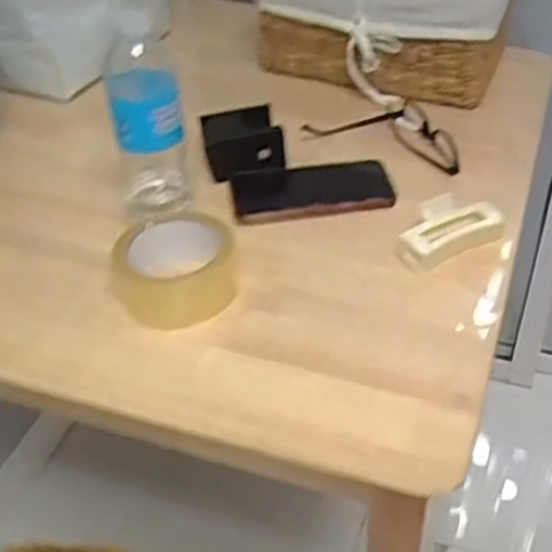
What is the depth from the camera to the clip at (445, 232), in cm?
70.7
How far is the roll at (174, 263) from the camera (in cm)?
62.5
